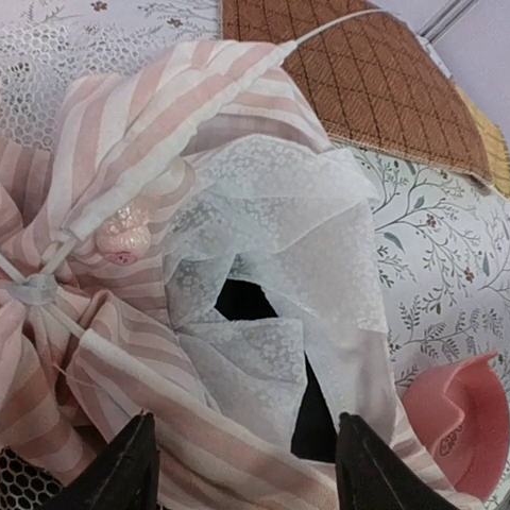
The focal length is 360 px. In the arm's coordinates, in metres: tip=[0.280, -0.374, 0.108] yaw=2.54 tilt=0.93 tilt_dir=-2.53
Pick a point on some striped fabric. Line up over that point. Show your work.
Striped fabric: at (2, 376)
Spot straight below the gripper: (246, 433)
Error right in the image ≈ -0.070 m
Error up in the image ≈ 0.010 m
Image right, in the arm's axes = (cos(yaw), sin(yaw)) = (cos(2.54), sin(2.54)) = (-0.824, 0.566)
Image up, in the arm's axes = (-sin(yaw), cos(yaw)) = (-0.566, -0.824)
Move = error right * image right + error up * image up = -0.070 * (-0.824, 0.566) + 0.010 * (-0.566, -0.824) = (0.052, -0.048) m
New position = tip + move = (0.280, -0.374) + (0.052, -0.048) = (0.332, -0.422) m
Distance to move = sqrt(0.052^2 + (-0.048)^2) = 0.071 m
Lined up already (within 0.02 m)? 0.071 >= 0.02, so no
